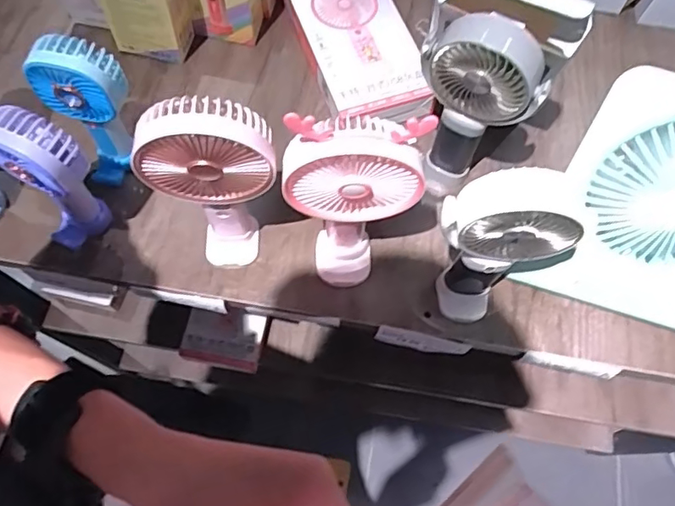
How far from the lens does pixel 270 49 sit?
0.674 meters

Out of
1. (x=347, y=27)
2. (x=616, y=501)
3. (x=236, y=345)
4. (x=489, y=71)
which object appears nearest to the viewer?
(x=489, y=71)

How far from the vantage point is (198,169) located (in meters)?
0.423

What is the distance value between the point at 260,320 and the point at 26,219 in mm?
369

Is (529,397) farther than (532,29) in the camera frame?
Yes

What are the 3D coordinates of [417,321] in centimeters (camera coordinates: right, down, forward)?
(8.3, 7.1, 55.6)

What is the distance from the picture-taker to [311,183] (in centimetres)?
43.4

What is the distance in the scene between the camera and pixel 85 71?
460 mm

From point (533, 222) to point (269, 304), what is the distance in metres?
0.278

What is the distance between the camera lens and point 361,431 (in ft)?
4.245

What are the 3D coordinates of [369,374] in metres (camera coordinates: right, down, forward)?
(0.051, 0.193, 0.865)

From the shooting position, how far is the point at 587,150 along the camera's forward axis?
443 millimetres

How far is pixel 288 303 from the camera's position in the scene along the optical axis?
55.5 centimetres

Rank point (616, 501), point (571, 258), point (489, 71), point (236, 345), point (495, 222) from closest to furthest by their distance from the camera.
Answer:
point (495, 222) → point (489, 71) → point (571, 258) → point (236, 345) → point (616, 501)

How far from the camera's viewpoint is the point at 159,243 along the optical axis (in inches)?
22.41

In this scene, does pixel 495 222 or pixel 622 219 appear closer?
pixel 495 222

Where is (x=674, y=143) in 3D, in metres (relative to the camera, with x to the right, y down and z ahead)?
(0.272, -0.088, 0.429)

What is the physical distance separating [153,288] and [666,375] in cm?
52.4

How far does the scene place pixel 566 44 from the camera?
451mm

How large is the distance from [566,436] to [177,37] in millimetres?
1136

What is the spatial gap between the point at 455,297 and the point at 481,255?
0.106 m

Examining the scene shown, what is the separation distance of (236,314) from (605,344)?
1.710 ft
